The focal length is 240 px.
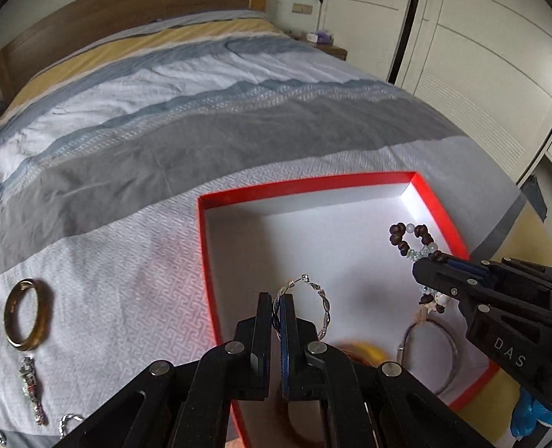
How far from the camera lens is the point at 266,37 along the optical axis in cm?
82.4

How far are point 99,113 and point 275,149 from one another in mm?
374

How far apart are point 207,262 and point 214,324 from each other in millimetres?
40

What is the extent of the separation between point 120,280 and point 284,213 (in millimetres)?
149

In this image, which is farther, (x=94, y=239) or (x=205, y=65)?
(x=205, y=65)

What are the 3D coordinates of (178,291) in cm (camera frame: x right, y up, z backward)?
(-7.2, -4.9, -16.2)

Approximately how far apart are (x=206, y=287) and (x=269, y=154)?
0.175 m

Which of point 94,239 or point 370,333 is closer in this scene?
point 370,333

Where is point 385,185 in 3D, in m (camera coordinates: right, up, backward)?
(0.105, 0.038, -0.213)

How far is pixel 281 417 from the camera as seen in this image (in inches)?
4.51

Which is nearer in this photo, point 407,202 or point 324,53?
point 407,202

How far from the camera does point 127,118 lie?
319 millimetres

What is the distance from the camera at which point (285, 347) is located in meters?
0.077

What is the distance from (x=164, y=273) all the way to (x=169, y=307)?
0.089ft

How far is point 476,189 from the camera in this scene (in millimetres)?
277

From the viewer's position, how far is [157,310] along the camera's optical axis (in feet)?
0.497

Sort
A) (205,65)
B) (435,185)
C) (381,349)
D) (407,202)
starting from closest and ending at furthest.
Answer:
(381,349) → (407,202) → (435,185) → (205,65)

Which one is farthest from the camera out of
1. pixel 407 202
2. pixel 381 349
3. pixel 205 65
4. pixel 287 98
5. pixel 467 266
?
pixel 205 65

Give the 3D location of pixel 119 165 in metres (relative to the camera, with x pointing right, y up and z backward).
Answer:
(-0.187, 0.073, -0.238)

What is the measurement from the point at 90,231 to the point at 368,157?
0.321 meters

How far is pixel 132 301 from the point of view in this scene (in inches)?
5.96

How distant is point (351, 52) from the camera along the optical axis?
50.59 inches

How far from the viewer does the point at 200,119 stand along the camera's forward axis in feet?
1.003
